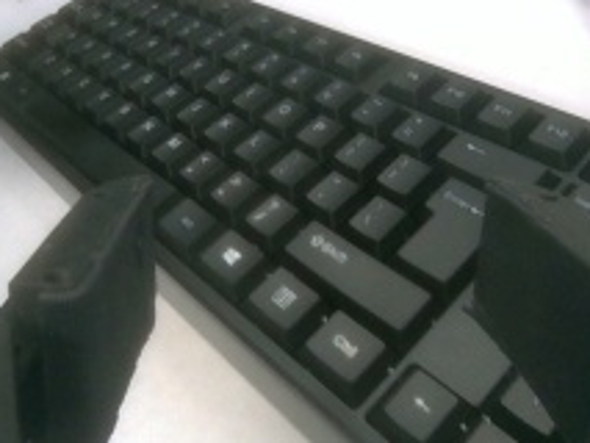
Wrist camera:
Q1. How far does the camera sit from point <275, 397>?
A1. 178 mm

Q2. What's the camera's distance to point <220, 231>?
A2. 201 mm

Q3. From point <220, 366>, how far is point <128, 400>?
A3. 30 mm

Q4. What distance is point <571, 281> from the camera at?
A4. 78 mm

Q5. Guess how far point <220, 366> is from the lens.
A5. 187 mm

